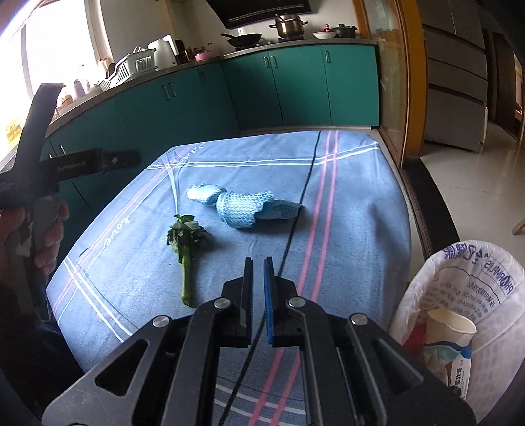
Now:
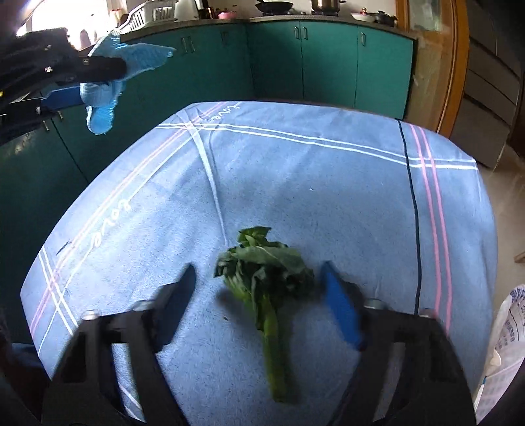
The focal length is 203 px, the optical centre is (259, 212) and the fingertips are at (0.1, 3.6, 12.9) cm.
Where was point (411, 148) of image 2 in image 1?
[320, 151]
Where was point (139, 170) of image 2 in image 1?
[134, 199]
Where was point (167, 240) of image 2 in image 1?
[148, 234]
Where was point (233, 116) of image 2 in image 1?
[196, 155]
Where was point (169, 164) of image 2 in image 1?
[152, 193]
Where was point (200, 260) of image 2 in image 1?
[164, 240]
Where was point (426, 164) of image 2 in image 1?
[328, 159]
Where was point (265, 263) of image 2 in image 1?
[182, 228]
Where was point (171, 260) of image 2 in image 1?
[149, 243]
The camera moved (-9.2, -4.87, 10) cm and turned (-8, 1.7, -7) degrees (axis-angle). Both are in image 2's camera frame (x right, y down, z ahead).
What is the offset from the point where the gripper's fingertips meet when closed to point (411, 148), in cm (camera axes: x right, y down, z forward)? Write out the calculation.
Match in image 1: (320, 151)
Lens distortion: too large to triangulate
Depth ≈ 19.8 cm
Right of the camera ≈ 19.7 cm
Down from the camera ≈ -8.3 cm
From the fingertips = (right, down, depth) − fingertips = (19.7, -8.3, 19.8) − (0.1, 3.6, 12.9) = (19.6, -11.9, 6.9) cm
Between the fingers? no
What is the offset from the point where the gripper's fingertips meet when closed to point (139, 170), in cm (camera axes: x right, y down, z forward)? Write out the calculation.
Match in image 1: (134, 199)
Lens distortion: large, but it has little effect on this depth
Corrected for the turn = (134, 199) rotated by (8, -1.7, 7) degrees = (127, 153)
Disparity in y = 153 − 170 = -17 px
Pixels from centre = 153 − 212 = -59 px
Depth = (focal length × move down − pixels from centre × move ahead) / disparity = (203 × (-4.87) − (-59) × 10) / (-17) = (-988.61 − (-590)) / (-17) = -398.61 / (-17) = 23.4 cm
Right of the camera ≈ -16.2 cm
Down from the camera ≈ -5.7 cm
From the fingertips = (right, down, depth) − fingertips = (-16.2, -5.7, 23.4) − (0.1, 3.6, 12.9) = (-16.3, -9.3, 10.5) cm
Between the fingers? no
